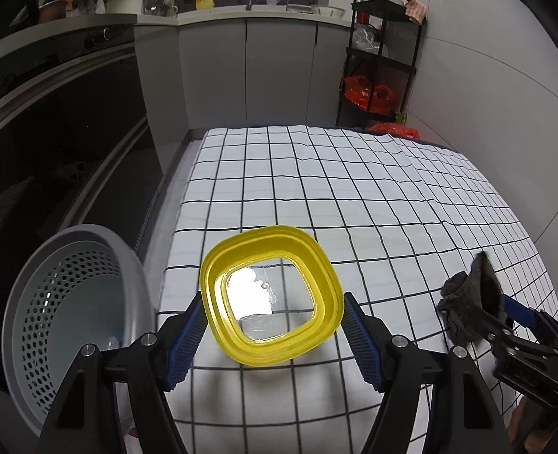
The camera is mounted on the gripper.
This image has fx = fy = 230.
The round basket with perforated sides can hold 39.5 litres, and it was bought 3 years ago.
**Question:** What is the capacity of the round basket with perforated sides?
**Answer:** The basket can hold 39.5 litres.

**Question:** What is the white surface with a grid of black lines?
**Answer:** A tablecloth on a table

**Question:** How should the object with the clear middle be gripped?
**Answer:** Hold it gently by its rim from opposite sides, without pressing on the clear middle.

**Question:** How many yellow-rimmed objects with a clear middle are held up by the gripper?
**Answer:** There is one.

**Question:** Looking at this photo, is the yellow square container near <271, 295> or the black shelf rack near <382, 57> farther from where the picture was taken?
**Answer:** The black shelf rack

